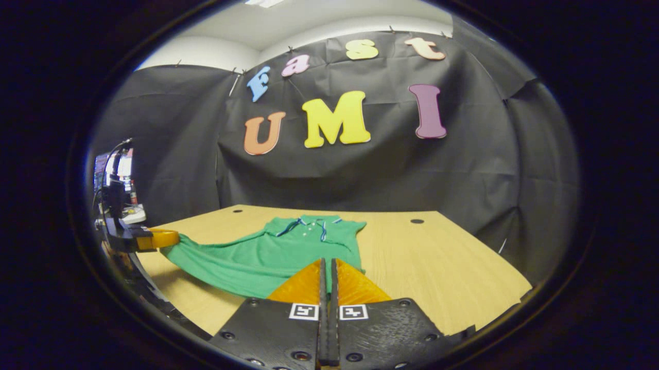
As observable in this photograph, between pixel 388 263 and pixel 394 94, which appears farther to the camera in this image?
pixel 394 94

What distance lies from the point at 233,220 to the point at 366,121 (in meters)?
0.78

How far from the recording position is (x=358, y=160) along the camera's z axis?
28.51 inches

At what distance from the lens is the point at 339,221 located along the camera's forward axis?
0.61 metres

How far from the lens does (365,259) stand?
34.7 centimetres

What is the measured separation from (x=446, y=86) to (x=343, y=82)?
0.54 metres

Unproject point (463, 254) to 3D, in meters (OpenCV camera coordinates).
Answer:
(0.328, 0.182, 0.277)

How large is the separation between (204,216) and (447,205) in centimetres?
119.7

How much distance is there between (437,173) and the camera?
61.7 centimetres

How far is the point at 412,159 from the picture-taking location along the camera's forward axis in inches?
25.56

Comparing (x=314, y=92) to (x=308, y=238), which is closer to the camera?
(x=308, y=238)

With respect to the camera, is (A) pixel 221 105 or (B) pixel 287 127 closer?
(B) pixel 287 127

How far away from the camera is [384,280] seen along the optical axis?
26.0 cm

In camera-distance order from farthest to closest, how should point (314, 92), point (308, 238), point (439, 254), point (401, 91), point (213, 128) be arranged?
point (213, 128) > point (314, 92) > point (401, 91) > point (308, 238) > point (439, 254)

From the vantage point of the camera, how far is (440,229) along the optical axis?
0.45 m

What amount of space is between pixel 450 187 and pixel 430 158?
180 mm

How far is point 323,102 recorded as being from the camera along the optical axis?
0.75 metres

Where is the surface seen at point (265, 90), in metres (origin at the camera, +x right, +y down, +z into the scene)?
(-0.469, -0.800, 0.901)

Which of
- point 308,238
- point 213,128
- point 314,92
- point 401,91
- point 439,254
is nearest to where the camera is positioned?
point 439,254

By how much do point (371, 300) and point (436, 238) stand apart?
442 mm

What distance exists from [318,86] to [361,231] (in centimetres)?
85.4

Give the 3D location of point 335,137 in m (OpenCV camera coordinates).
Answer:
(0.022, -0.283, 0.750)

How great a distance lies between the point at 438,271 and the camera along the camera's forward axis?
0.25m
